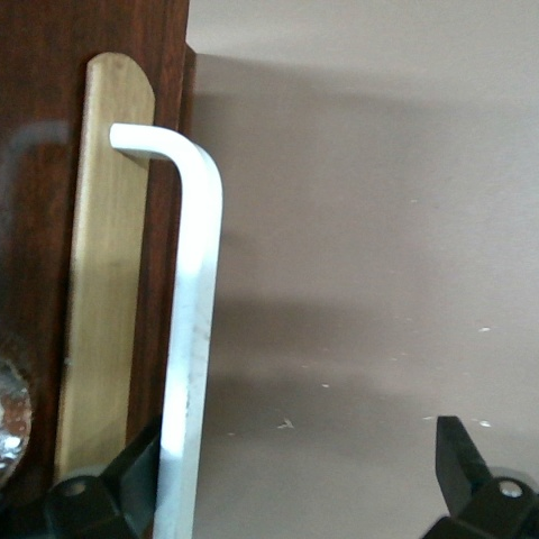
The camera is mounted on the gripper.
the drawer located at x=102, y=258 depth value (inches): 5
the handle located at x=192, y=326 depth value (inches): 5
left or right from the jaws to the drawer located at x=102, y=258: left
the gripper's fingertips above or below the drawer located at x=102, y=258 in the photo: below
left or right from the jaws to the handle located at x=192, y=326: left
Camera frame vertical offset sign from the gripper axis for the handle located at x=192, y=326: up
